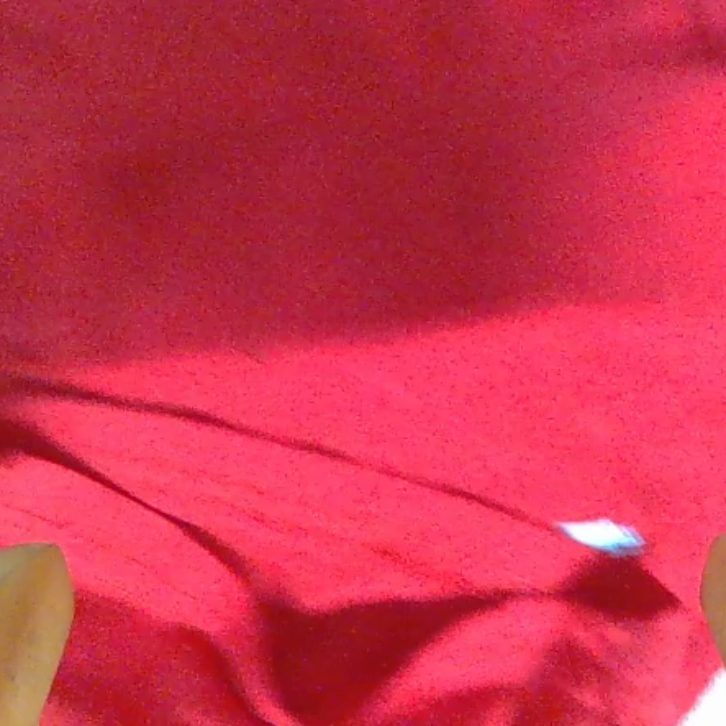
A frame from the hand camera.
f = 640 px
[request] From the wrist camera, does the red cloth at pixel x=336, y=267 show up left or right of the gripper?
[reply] left
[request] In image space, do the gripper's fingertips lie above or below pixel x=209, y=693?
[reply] above
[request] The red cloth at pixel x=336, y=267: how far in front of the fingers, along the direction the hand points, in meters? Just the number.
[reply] 0.065
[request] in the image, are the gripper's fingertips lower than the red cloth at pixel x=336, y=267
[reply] yes
